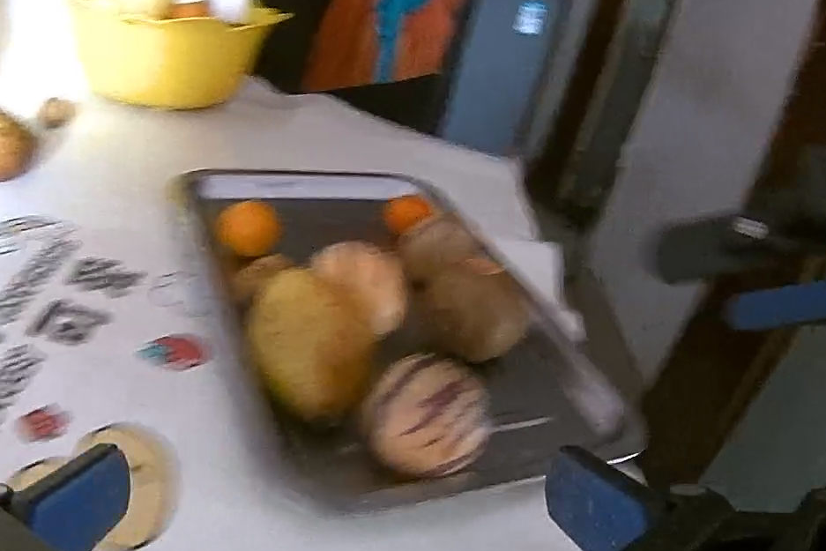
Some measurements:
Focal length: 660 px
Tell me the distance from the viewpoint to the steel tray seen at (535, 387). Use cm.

33.5 cm from the camera.

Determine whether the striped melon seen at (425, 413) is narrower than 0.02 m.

No

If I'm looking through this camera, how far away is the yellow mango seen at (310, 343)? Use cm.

About 26.2 cm from the camera.

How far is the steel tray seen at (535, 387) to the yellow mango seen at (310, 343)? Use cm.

Around 14.0 cm.

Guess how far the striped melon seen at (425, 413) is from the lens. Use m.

Roughly 0.242 m from the viewpoint.

